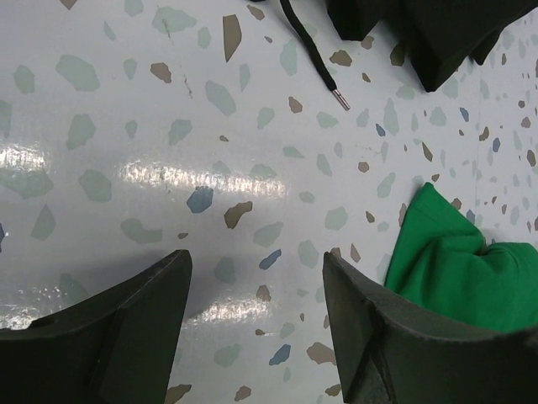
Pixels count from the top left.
which direction does the drawstring @ x=307, y=39 need to go to line up with the gripper, right or left as seen in the picture?
left
Looking at this image, is the drawstring @ x=307, y=39 placed to the right or the left of the green cloth @ x=443, y=269?
left
To land on the green cloth @ x=443, y=269, should the drawstring @ x=307, y=39 move up or down on screen?
down
Does pushing the gripper 3.1 inches ahead make its fingertips undershoot the drawstring @ x=307, y=39? Yes or no?
yes
